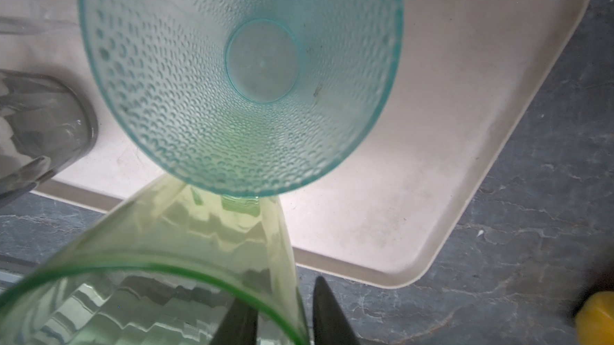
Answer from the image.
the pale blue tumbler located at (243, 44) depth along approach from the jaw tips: 11.5 cm
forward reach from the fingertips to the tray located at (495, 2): 13.0 cm
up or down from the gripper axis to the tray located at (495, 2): up
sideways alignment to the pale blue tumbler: left: 3.3 cm
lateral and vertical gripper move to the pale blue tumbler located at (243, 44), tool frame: left: 3.3 cm and up: 7.9 cm
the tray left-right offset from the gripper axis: right: 14.4 cm
